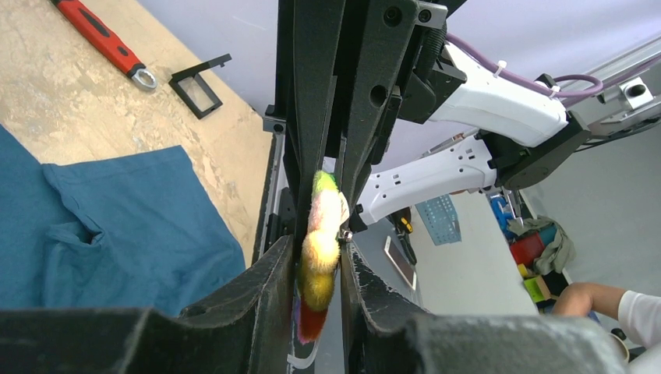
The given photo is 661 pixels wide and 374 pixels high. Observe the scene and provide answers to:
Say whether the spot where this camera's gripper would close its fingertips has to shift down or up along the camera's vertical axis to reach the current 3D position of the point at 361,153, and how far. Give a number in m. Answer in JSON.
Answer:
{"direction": "up", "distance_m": 0.040}

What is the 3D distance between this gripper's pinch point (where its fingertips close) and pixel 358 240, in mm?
656

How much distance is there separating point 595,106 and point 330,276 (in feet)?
2.81

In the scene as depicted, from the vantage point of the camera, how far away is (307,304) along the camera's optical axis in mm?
123

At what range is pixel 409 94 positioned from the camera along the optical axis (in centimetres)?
27.2

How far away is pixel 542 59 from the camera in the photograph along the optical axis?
0.66 meters

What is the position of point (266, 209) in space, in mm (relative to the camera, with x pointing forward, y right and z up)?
(573, -117, -36)

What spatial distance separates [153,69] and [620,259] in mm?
2814

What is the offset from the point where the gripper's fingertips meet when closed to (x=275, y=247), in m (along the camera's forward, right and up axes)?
(-0.021, -0.015, 0.002)

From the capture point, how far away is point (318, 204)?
0.13 meters

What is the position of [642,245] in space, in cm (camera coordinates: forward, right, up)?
(214.5, 198.4, -36.6)

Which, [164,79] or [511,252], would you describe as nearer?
[164,79]

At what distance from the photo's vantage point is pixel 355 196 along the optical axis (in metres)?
0.16

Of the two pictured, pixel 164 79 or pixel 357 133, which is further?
pixel 164 79

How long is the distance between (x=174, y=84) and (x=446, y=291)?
2463mm

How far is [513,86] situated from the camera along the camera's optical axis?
34.8 cm

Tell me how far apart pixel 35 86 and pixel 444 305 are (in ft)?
8.49

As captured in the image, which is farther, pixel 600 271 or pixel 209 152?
pixel 600 271

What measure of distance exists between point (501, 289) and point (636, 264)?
32.20 inches

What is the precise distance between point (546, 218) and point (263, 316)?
298.1 centimetres

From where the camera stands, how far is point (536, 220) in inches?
102.56

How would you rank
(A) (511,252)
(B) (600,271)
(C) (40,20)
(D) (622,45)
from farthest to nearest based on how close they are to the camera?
1. (A) (511,252)
2. (B) (600,271)
3. (D) (622,45)
4. (C) (40,20)

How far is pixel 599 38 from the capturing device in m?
0.64

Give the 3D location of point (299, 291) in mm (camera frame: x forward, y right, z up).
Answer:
(126, -13, -39)

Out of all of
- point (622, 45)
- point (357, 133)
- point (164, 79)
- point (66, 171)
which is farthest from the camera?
point (622, 45)

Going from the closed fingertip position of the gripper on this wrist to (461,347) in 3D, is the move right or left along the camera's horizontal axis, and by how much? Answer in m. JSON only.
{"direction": "right", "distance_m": 0.019}

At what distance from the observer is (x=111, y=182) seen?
1.183 feet
